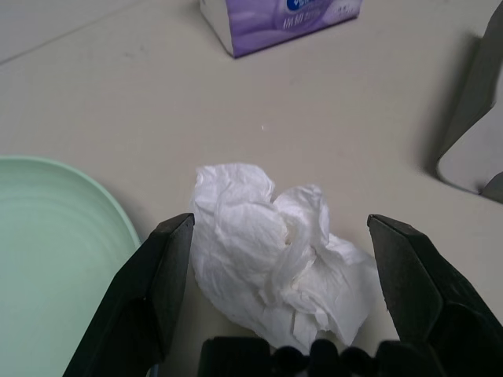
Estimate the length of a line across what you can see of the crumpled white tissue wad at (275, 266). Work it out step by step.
Actual size ≈ 6.1 cm
Edge pixels: (253, 332), (302, 186)
Size in pixels = √((302 - 253)² + (332 - 186)²) = 154 px
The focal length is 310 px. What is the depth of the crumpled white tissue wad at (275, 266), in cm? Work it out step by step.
Distance = focal length · actual size / size in pixels = 310 · 6.1 / 154 = 12.3 cm
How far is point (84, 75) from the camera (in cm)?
25.9
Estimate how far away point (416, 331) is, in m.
0.08
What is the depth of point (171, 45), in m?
0.27
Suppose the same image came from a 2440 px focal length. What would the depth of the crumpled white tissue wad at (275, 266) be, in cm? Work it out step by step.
Distance = focal length · actual size / size in pixels = 2440 · 6.1 / 154 = 96.6 cm
